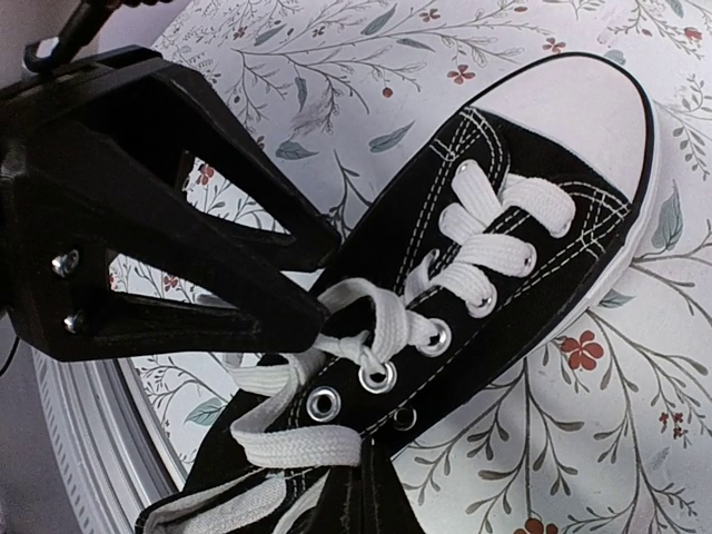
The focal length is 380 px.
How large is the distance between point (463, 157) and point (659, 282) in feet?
0.29

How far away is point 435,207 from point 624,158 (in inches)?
2.60

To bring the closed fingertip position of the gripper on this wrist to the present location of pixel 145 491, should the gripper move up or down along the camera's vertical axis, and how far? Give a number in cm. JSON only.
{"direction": "down", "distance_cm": 9.5}

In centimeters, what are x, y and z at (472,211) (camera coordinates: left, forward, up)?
(-3.3, 10.6, 1.5)

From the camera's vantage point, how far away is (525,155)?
107 mm

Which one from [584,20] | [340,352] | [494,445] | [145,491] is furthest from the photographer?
[145,491]

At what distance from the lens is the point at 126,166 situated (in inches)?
2.61

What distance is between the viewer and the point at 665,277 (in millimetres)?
111

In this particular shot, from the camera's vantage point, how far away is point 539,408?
0.12m

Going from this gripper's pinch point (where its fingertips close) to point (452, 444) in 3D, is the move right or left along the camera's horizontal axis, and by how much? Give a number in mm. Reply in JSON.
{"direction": "right", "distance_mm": 35}

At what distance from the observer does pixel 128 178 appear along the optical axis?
65 millimetres

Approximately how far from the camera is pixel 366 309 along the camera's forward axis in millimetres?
103

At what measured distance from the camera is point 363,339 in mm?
96

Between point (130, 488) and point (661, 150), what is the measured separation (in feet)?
1.17

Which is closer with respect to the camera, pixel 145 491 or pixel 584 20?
pixel 584 20

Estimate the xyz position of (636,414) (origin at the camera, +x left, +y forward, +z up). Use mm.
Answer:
(-100, 103, -54)

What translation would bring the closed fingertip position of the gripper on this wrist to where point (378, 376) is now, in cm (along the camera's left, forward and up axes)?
(-0.4, 0.1, 2.4)

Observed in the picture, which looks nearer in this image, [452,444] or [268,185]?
[268,185]

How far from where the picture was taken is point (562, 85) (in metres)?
0.11

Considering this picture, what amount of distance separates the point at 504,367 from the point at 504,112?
0.09 metres

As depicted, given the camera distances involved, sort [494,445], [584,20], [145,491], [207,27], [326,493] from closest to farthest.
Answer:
[326,493] < [494,445] < [584,20] < [145,491] < [207,27]

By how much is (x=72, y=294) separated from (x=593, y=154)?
0.14 m

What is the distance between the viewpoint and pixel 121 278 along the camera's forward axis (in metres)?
0.26

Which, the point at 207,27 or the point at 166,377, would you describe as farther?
the point at 207,27

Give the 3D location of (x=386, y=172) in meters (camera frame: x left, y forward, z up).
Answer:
(-0.014, 0.180, 0.044)

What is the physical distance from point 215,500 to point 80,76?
142 millimetres

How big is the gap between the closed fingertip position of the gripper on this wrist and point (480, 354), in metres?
0.04
